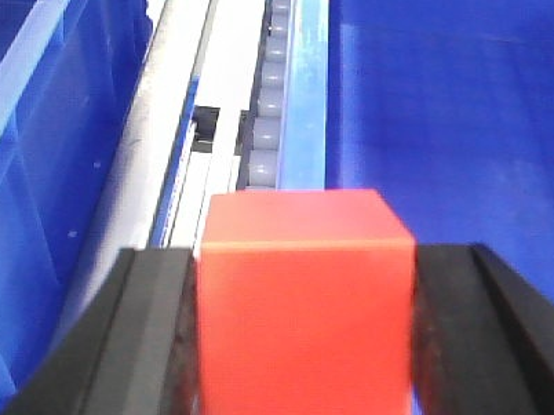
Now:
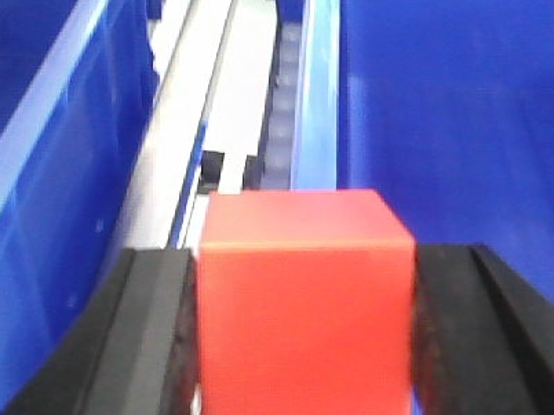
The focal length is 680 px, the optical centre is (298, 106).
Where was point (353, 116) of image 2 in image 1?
[345, 63]
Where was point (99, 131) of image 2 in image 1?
[94, 71]
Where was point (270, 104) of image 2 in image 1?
[263, 51]
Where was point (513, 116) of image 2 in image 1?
[503, 62]
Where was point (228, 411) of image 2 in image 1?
moved
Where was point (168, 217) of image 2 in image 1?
[164, 158]
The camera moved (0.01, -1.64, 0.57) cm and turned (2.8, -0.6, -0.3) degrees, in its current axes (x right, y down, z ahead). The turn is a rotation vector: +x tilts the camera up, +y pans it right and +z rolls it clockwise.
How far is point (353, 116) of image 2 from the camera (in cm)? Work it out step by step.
In image 1: (345, 63)
Lens distortion: small
Without the rotation = (345, 63) rotated by (-2.8, 0.6, 0.3) degrees = (352, 97)
Shift in y = 97 - 116 = -19 px
Pixels from centre = 97 - 106 = -9 px
Depth = (focal length * move down - pixels from centre * move ahead) / shift = (680 * (-1.64) - (-9) * 0.57) / (-19) = (-1115.2 - (-5.13)) / (-19) = -1110.07 / (-19) = 58.4 cm
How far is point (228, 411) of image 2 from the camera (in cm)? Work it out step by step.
In image 1: it moved, so can't triangulate
Depth ~ 10.6 cm
